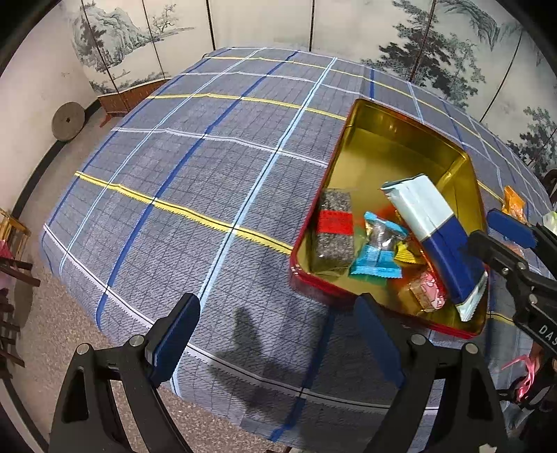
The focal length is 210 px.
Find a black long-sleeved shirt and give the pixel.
I don't see a black long-sleeved shirt.
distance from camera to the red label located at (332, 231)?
The camera is 14.8 cm from the red label located at (332, 231).
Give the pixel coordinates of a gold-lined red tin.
(411, 120)
